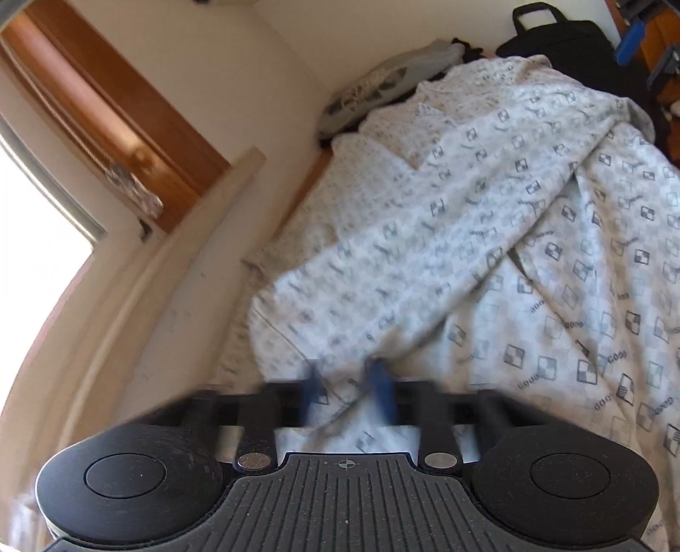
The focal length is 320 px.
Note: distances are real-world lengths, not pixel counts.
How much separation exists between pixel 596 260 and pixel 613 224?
0.03 m

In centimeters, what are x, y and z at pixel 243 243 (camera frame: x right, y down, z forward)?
(-13.3, -5.8, 38.3)

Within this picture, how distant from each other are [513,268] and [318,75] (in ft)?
2.87

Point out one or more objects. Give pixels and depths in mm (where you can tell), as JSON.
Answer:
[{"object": "black bag", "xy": [565, 38]}, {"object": "window sill", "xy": [204, 221]}, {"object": "garment", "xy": [488, 237], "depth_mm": 159}]

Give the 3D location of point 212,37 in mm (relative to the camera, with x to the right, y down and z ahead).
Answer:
(-274, -506, 438)

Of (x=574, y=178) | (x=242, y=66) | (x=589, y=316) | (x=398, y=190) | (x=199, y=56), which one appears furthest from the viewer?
(x=242, y=66)

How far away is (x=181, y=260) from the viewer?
26.7 centimetres

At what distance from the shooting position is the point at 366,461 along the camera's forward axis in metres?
0.06

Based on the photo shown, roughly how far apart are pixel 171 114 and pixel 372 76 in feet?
1.70

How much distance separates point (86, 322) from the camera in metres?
0.27

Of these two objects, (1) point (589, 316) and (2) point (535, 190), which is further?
(2) point (535, 190)

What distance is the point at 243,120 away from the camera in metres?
0.45

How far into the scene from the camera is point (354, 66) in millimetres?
726

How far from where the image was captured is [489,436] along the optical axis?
0.07m

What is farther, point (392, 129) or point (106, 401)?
point (392, 129)

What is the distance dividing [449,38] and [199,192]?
773 millimetres

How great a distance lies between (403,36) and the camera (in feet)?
2.10

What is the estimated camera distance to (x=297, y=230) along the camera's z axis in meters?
0.35
